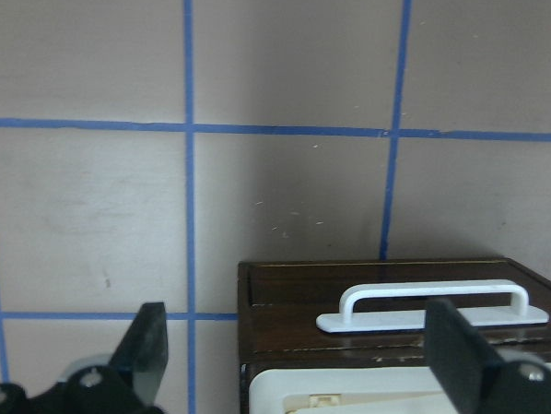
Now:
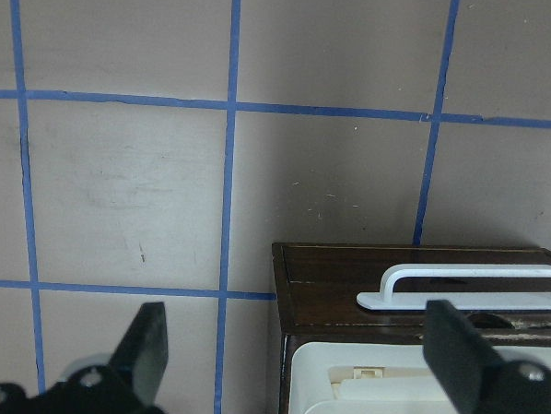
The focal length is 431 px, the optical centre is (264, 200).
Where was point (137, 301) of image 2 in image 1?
[104, 326]
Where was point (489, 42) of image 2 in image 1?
[443, 58]
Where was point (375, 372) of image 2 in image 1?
[332, 399]
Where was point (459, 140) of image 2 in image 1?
[418, 154]
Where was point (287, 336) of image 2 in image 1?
[244, 364]
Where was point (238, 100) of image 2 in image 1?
[195, 121]
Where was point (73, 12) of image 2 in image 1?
[24, 38]
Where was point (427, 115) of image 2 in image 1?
[386, 131]
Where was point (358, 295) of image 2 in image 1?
[319, 317]
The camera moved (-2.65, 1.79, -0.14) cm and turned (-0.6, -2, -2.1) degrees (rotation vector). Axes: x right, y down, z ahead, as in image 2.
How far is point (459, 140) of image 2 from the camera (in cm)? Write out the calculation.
Same point in image 1: (418, 154)
Lens distortion: small
With the camera's turn undone = (418, 154) rotated by (0.6, 2, 2.1) degrees = (437, 155)
Disparity in x = 437 - 459 = -22 px
Pixels from centre = 437 - 264 = 173 px
Depth = (focal length * move right - pixels from centre * move ahead) / disparity = (431 * (-2.65) - 173 * (-0.14)) / (-22) = (-1142.15 - (-24.22)) / (-22) = -1117.93 / (-22) = 50.8 cm
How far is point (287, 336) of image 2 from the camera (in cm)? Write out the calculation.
Same point in image 1: (244, 364)
Lens distortion: small
With the camera's turn undone = (244, 364) rotated by (0.6, 2, 2.1) degrees = (253, 358)
Disparity in x = 253 - 287 = -34 px
Pixels from centre = 253 - 264 = -11 px
Depth = (focal length * move right - pixels from centre * move ahead) / disparity = (431 * (-2.65) - (-11) * (-0.14)) / (-34) = (-1142.15 - 1.54) / (-34) = -1143.69 / (-34) = 33.6 cm
